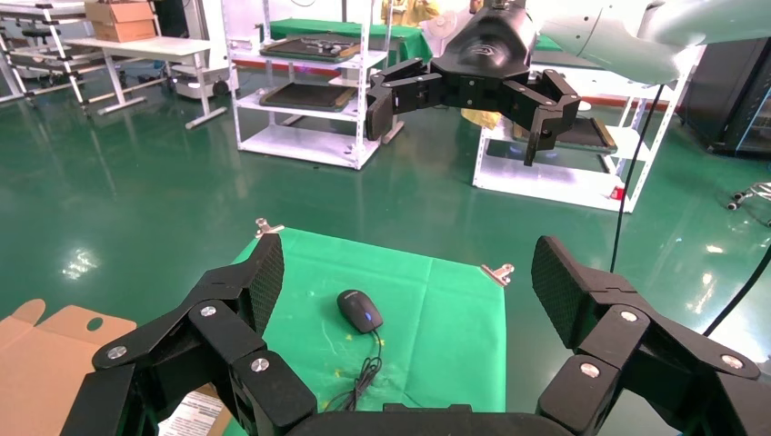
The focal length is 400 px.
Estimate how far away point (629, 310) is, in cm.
10.7
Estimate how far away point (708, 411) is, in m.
0.087
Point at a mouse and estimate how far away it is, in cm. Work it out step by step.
Position in the image: (355, 303)
Edges: (346, 290), (372, 330)
Size in pixels = sqrt((372 - 346)**2 + (330 - 290)**2) = 48 px
Actual size ~ 9.2 cm
Depth = focal length * actual size / size in pixels = 400 * 9.2 / 48 = 76.7 cm
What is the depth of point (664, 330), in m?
0.102
